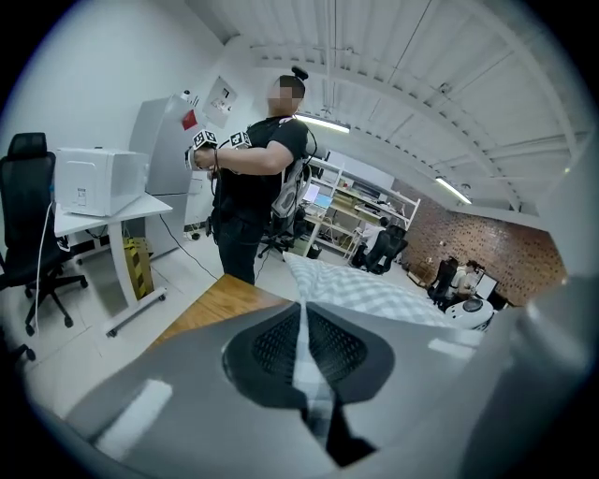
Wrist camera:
Which one's further back, the spot at pixel (428, 158) or the spot at pixel (378, 238)? Format: JSON -> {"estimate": "spot at pixel (428, 158)"}
Compute the depth of the spot at pixel (210, 257) in camera coordinates. (Unit: feet) Format: JSON -> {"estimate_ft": 4.6}
Depth reading at the spot at pixel (233, 262), in feet? Format: JSON -> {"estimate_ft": 2.2}
What's the range from the camera to the spot at pixel (416, 186), in feet? Format: JSON -> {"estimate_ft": 10.3}
Depth to the spot at pixel (420, 137), please. (Unit: feet) Format: JSON -> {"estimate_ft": 6.2}
What's the straight distance from the spot at pixel (233, 262) over to the spot at pixel (416, 186), in feet? Format: JSON -> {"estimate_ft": 14.5}
Guess how far the spot at pixel (287, 185) is from the lens. (Unit: feet) Format: JSON -> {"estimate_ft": 2.3}
How far do you reckon the spot at pixel (378, 238) is from the spot at pixel (287, 185), in feet? Format: JSON -> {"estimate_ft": 5.7}
